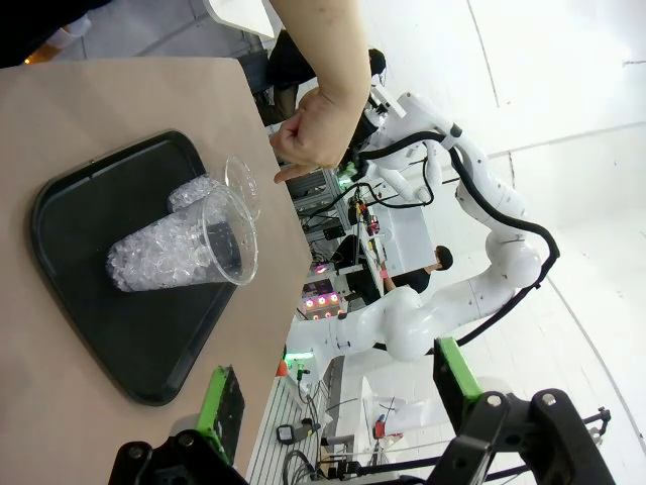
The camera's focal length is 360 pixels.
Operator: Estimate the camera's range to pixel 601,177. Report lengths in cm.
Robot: 347.2 centimeters
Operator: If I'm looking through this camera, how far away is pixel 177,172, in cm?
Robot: 49.0 centimeters
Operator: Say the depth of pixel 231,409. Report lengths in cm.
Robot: 12.1 centimeters
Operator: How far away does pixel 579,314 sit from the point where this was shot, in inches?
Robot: 106.5 inches
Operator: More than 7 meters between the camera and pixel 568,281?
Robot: nope
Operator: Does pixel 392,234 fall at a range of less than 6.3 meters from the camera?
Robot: yep
